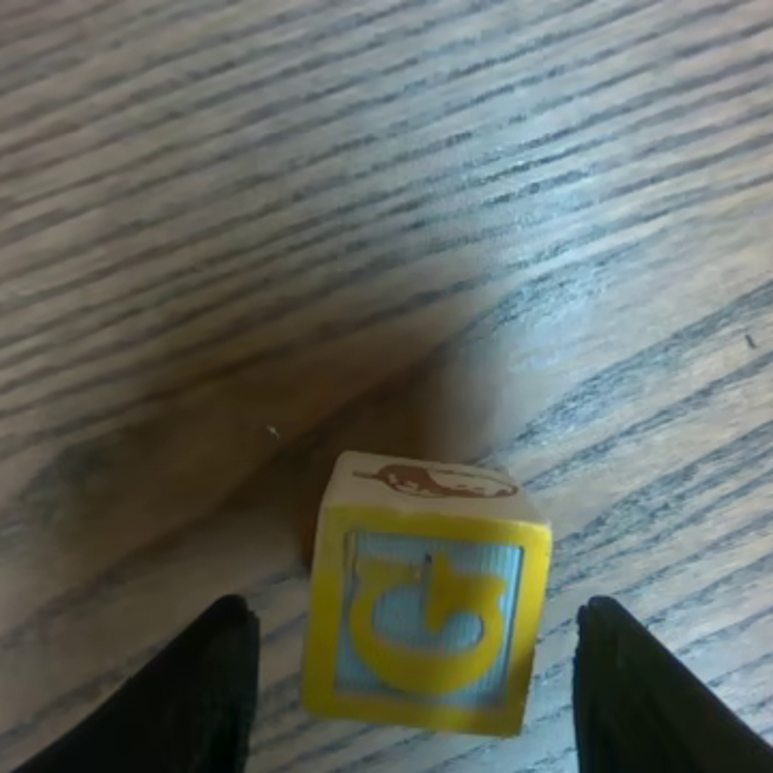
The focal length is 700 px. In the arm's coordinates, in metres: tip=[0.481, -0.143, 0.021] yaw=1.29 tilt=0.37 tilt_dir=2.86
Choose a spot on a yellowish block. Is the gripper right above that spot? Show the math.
Yellowish block: pixel (432, 535)
Where the gripper would land: (401, 635)
Error right in the picture ≈ 0.004 m
Error up in the picture ≈ 0.016 m
Picture right, in the arm's axes = (cos(yaw), sin(yaw)) = (cos(1.29), sin(1.29)) = (0.277, 0.961)
Picture up, in the arm's axes = (-sin(yaw), cos(yaw)) = (-0.961, 0.277)
Move = error right × picture right + error up × picture up = 0.004 × (0.277, 0.961) + 0.016 × (-0.961, 0.277) = (-0.014, 0.008) m
Target = tip + move = (0.481, -0.143) + (-0.014, 0.008) = (0.467, -0.135) m
Distance to move = √((-0.014)² + 0.008²) = 0.016 m
Lined up (within 0.02 m)? 0.016 < 0.02, so yes
